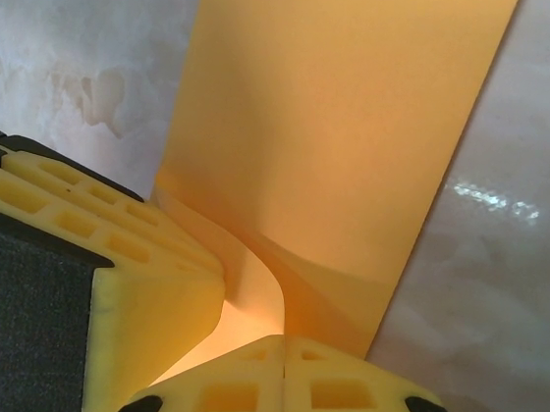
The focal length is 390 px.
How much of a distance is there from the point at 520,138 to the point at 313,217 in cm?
4.8

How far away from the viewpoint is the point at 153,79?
0.141 meters

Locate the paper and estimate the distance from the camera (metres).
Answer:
(353, 117), 0.090 metres

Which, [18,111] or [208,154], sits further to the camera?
[18,111]

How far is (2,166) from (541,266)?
0.379 ft

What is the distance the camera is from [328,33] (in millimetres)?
94

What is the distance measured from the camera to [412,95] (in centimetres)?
8.1

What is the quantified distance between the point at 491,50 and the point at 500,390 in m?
0.065

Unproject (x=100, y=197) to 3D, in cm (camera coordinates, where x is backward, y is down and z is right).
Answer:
(-10.5, -0.2, -4.7)

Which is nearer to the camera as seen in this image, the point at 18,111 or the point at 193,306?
the point at 193,306

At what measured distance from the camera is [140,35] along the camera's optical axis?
0.479 feet

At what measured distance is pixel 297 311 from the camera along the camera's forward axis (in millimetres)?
100

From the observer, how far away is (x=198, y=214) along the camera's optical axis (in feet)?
0.398

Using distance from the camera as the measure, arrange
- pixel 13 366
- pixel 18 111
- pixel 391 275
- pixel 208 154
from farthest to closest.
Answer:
1. pixel 18 111
2. pixel 208 154
3. pixel 391 275
4. pixel 13 366

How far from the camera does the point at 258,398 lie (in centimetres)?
6.3

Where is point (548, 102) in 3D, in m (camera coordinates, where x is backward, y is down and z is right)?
(-0.066, -0.018, 0.048)

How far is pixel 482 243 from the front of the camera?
0.240ft
